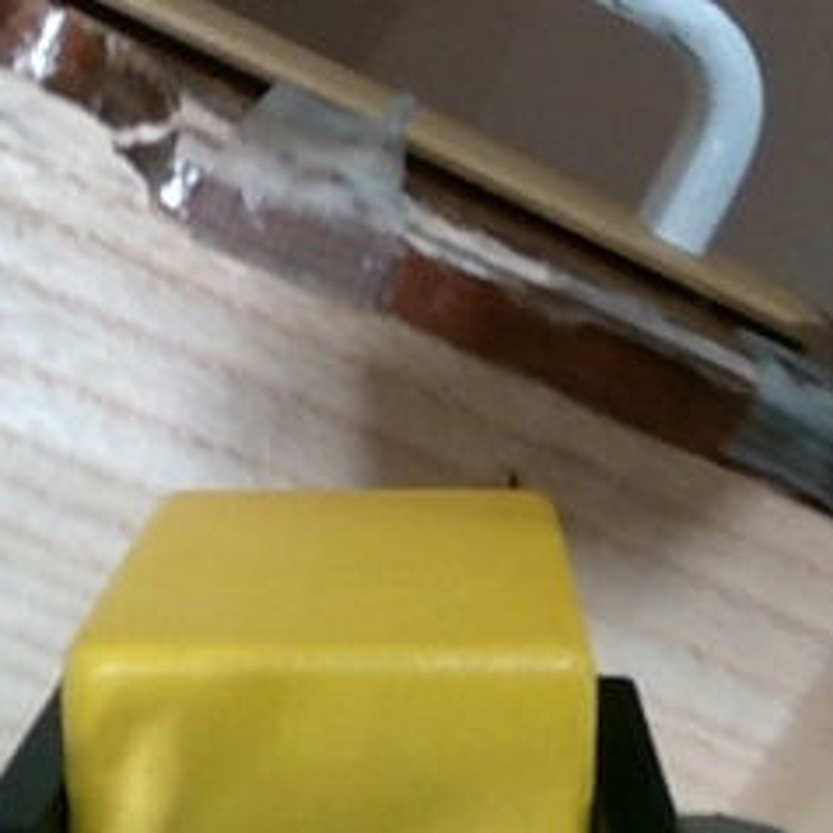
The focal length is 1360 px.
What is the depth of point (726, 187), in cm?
17.0
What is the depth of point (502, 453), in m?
0.215
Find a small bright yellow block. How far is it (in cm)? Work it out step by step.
Position in the image: (323, 687)
Edges: (71, 790), (589, 790)
Span in pixels = 589 - 71 = 518 px
True span ~ 4.8 cm
Distance = focal length * true span / span in pixels = 1360 * 4.8 / 518 = 12.6 cm
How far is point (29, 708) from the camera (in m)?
0.225
